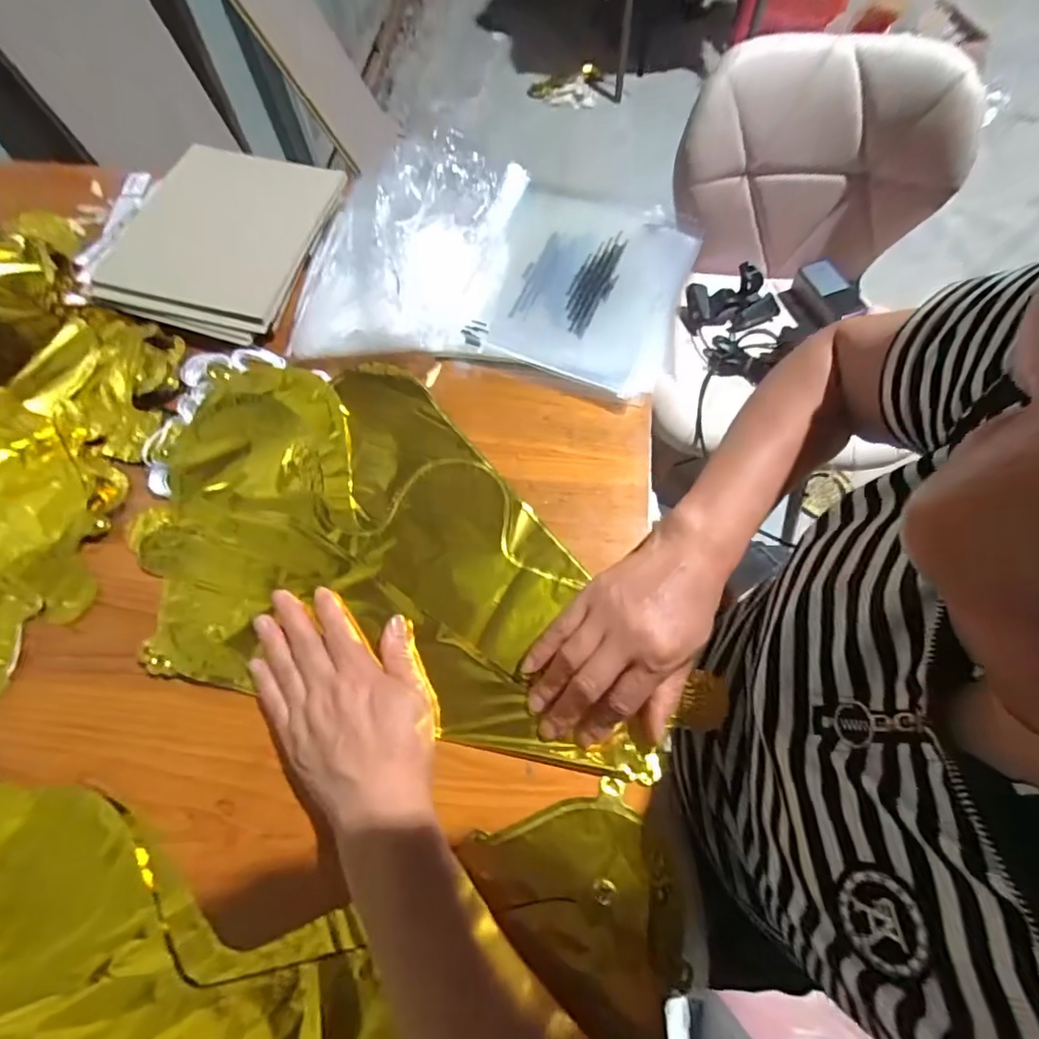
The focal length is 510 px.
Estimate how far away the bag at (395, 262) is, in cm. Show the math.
Edges: (291, 356), (525, 172)
Actual size ≈ 26.7 cm
Size in pixels = √((525 - 291)² + (356 - 172)²) = 298 px
Distance from the camera = focal length · actual size / size in pixels = 510 · 26.7 / 298 = 45.7 cm
